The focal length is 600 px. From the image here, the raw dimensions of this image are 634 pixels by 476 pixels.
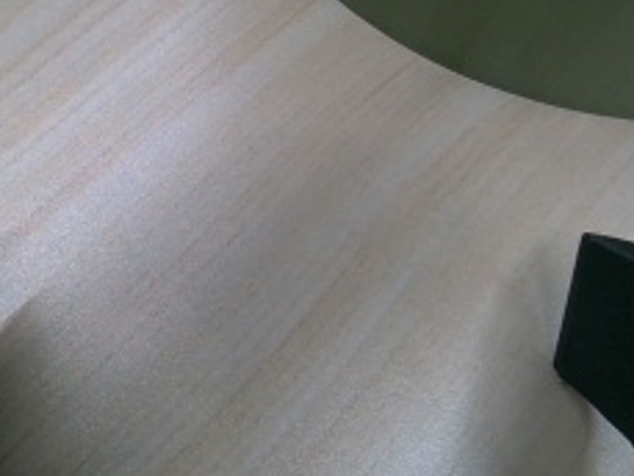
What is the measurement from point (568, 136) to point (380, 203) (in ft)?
0.14

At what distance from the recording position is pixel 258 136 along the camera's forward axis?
0.12 meters

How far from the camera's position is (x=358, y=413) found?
0.317 ft

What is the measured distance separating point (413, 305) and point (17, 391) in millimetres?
66

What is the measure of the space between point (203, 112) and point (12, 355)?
2.24 inches

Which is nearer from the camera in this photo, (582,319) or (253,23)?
(582,319)

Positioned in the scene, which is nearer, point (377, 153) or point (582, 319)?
point (582, 319)

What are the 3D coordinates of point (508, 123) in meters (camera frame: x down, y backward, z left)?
(-0.023, -0.124, -0.037)

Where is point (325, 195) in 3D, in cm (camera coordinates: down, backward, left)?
(-0.8, -11.2, -0.1)

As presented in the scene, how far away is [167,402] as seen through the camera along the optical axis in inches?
3.63

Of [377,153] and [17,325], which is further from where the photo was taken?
[377,153]

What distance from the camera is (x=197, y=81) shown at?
4.65 inches

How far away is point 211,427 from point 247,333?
16 millimetres

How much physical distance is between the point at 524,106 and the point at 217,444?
8.8 cm

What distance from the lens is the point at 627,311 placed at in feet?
0.27

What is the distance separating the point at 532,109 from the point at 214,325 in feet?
0.25

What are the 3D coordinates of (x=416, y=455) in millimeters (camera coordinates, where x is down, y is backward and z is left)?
(33, -95, -14)

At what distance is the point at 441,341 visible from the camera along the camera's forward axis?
0.10m

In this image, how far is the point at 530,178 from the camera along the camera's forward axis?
0.12 meters

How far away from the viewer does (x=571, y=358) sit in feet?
0.32

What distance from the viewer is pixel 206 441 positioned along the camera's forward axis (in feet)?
0.30
